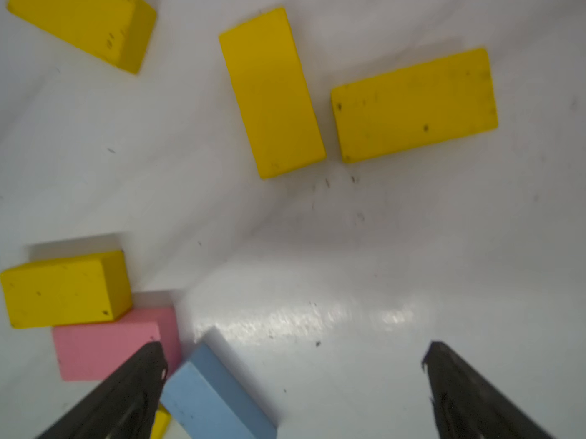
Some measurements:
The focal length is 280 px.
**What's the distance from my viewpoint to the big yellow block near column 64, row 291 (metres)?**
Somewhere near 0.142m.

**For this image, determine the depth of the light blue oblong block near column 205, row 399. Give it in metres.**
Its depth is about 0.140m.

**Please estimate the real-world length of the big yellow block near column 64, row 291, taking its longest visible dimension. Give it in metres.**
It's about 0.063m long.

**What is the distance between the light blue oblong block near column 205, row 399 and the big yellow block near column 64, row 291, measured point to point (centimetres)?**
roughly 8.8cm

